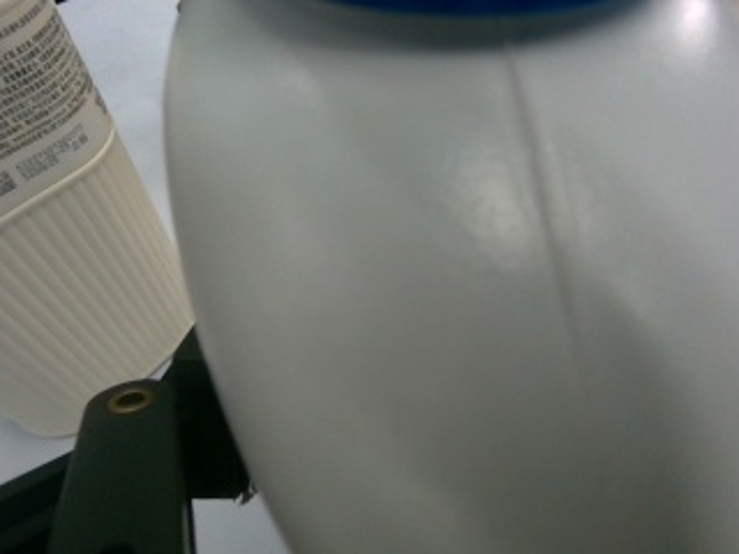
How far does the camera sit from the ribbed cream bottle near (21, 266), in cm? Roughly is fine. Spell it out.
Sixteen centimetres.

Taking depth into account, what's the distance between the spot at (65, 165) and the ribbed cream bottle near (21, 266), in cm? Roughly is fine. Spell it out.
Four centimetres.

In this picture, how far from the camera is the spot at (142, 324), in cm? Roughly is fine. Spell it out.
Twenty-two centimetres.

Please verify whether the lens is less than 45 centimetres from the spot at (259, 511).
Yes.

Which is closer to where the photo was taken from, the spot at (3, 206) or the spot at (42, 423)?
The spot at (3, 206).

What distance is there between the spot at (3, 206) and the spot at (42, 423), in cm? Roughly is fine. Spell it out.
Eleven centimetres.

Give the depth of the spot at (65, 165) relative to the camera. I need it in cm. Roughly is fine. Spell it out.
Sixteen centimetres.

